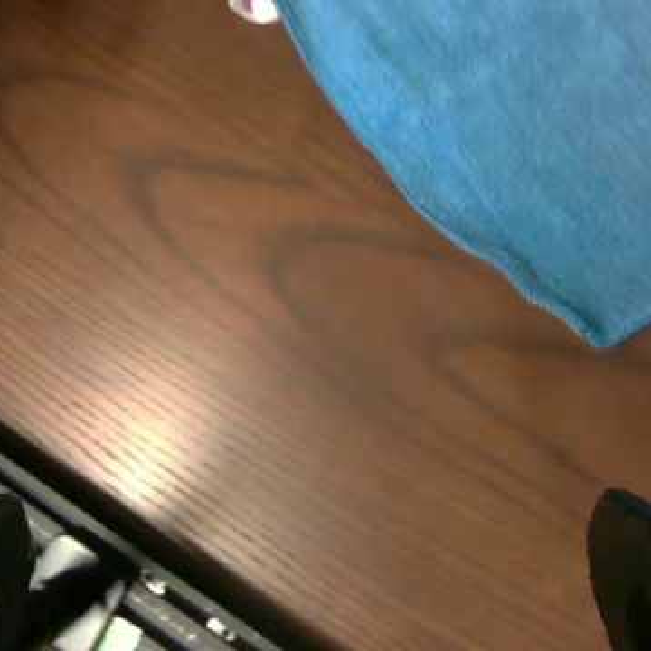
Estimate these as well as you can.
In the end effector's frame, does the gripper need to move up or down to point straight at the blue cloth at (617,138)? up
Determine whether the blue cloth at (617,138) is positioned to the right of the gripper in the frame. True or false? true
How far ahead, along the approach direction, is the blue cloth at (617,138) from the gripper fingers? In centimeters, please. 23.3 centimeters
